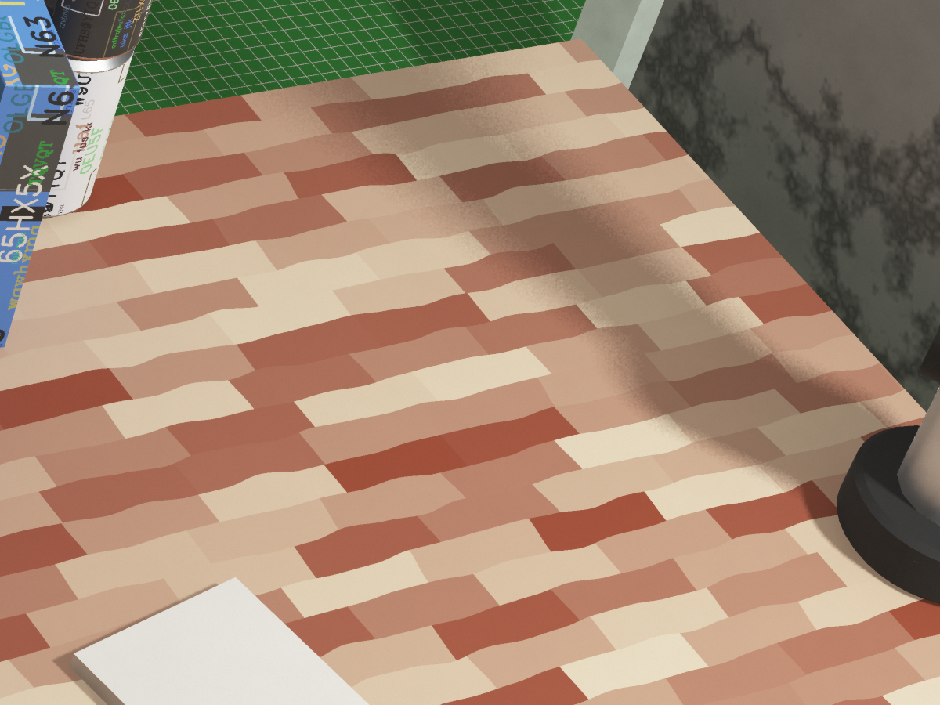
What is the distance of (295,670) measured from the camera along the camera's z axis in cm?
189.5

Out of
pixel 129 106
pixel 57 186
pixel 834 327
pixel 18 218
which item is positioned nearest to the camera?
pixel 18 218

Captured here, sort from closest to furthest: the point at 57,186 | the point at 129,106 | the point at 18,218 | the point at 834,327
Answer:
the point at 18,218, the point at 57,186, the point at 834,327, the point at 129,106

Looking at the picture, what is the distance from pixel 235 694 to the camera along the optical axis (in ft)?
6.135

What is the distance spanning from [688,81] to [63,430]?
61.8 centimetres

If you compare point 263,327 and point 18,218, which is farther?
point 263,327

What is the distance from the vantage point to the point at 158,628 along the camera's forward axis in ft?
6.196

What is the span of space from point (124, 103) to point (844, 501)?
1.439m

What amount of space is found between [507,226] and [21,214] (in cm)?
37.3

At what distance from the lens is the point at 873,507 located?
2090 mm

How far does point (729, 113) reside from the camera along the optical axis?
242.9cm

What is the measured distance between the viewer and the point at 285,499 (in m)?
2.003

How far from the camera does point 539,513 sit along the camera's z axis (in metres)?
2.055

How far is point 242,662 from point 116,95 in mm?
360

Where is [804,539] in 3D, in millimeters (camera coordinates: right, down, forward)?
(183, 102, 2105)

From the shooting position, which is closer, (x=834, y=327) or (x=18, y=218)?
(x=18, y=218)

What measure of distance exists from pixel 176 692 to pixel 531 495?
284 millimetres

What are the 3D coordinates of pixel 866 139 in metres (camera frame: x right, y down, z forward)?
(0.241, -0.129, 2.333)

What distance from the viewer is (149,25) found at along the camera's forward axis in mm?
3528

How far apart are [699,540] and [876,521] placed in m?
0.098

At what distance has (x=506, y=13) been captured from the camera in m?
3.719

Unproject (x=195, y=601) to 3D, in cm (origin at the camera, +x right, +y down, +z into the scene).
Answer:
(-13.6, 12.4, 191.1)

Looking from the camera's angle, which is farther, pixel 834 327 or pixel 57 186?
pixel 834 327
